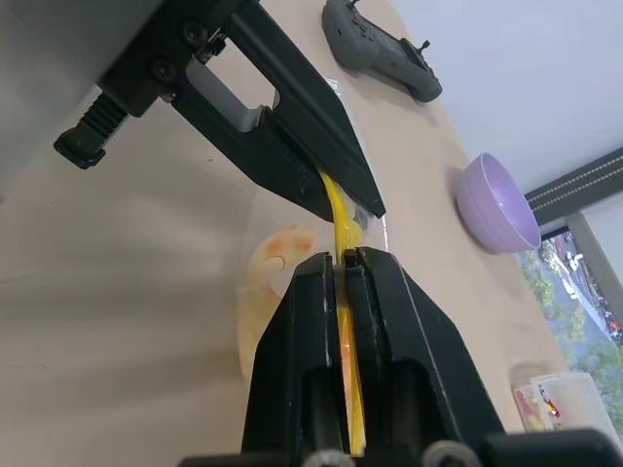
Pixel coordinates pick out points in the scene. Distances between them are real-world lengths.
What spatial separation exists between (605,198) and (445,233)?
1.460ft

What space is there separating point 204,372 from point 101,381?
0.123 ft

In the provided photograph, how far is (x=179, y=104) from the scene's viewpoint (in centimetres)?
10.4

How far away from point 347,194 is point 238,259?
8.7 centimetres

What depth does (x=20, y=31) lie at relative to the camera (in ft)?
0.26

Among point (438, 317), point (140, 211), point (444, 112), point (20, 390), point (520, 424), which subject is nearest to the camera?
point (438, 317)

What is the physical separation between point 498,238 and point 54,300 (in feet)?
1.26

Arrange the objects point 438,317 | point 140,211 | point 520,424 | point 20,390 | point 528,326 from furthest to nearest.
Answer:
point 528,326
point 520,424
point 140,211
point 20,390
point 438,317

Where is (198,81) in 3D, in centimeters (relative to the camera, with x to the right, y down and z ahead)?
(-2.9, -4.1, 10.1)

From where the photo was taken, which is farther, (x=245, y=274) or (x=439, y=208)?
(x=439, y=208)

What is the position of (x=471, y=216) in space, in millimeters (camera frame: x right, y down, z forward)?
(172, -19, 403)

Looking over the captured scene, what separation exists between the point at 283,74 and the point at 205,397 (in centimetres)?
11.9

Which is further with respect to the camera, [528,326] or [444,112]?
[444,112]

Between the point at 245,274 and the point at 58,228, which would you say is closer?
the point at 58,228

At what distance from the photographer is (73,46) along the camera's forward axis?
0.09 m

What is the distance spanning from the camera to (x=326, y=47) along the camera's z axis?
37.2 cm

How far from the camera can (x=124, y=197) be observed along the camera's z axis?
0.518ft

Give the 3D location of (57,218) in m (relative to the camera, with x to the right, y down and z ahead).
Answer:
(-0.091, -0.006, 0.138)

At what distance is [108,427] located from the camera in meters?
0.12

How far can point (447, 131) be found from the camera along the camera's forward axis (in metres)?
0.53

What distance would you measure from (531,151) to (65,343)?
2.447 feet

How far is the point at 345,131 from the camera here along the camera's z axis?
10.7 cm

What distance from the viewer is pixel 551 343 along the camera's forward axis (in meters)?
0.43
